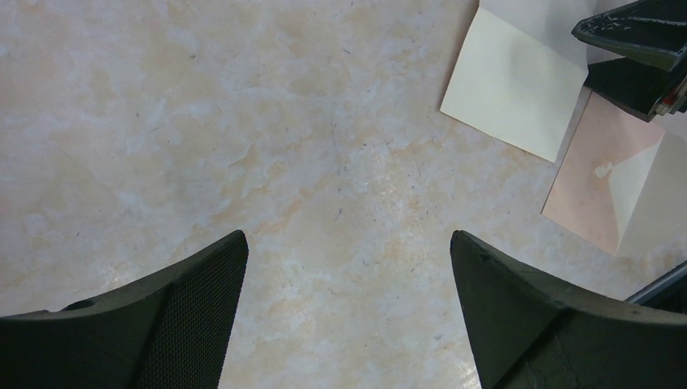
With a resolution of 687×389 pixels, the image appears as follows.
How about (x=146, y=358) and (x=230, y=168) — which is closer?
(x=146, y=358)

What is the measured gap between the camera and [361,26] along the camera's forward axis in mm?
316

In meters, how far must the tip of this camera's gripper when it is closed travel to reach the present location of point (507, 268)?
0.07

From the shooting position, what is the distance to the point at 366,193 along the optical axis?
12.57 inches

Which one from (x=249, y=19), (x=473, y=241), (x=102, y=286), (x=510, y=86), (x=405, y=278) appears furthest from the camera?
(x=510, y=86)

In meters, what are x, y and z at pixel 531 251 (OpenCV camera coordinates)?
(0.190, 0.060, 0.363)

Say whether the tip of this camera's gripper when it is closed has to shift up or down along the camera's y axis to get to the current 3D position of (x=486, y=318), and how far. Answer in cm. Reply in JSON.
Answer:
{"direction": "down", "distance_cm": 2.0}

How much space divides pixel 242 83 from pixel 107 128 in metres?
0.11

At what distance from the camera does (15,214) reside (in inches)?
10.04

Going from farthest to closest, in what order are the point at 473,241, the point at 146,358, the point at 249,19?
the point at 249,19, the point at 473,241, the point at 146,358

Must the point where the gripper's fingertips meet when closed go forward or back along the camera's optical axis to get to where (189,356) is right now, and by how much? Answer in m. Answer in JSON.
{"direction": "back", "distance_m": 0.053}

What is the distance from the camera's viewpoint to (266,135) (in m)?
0.30

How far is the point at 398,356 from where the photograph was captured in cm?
33.0

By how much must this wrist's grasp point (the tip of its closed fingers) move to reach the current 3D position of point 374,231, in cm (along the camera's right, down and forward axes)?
(2.3, 1.4, 17.3)

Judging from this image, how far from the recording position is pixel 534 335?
0.08 m

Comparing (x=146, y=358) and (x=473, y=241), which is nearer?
(x=146, y=358)

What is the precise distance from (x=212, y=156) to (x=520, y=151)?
297mm

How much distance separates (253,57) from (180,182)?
0.12 m

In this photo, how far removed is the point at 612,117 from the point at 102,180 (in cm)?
50.5

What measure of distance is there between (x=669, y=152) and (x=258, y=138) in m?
0.47

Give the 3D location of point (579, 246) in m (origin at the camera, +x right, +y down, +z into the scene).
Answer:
(0.251, 0.057, 0.378)

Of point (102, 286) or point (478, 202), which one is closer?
point (102, 286)

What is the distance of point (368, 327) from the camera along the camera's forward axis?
12.67 inches

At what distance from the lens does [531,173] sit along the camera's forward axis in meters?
0.36

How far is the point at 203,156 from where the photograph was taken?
28.6 cm

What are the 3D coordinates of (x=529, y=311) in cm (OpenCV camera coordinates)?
(4.4, 2.9, 8.5)

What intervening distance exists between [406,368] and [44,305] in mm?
303
